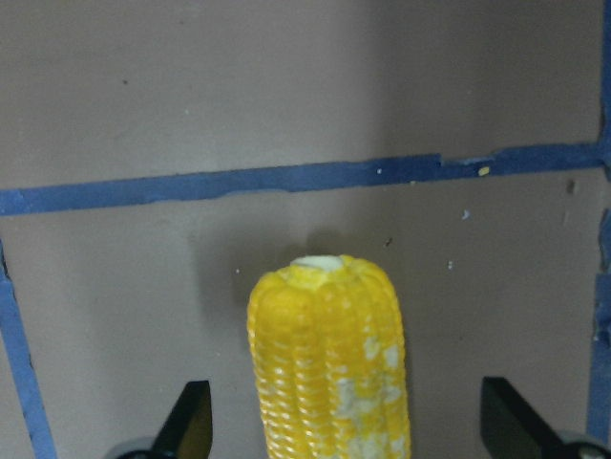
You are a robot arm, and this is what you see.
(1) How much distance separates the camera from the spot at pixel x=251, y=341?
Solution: Close to 150 mm.
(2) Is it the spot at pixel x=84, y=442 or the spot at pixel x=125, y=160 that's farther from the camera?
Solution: The spot at pixel x=84, y=442, it's more distant.
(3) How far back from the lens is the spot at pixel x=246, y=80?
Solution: Roughly 159 mm.
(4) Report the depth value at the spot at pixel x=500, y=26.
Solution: I'd say 153 mm.
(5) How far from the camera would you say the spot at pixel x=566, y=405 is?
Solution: 188 mm from the camera.
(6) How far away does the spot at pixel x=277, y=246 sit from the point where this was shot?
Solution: Maybe 174 mm.
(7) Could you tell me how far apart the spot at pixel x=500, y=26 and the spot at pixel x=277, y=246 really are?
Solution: roughly 112 mm
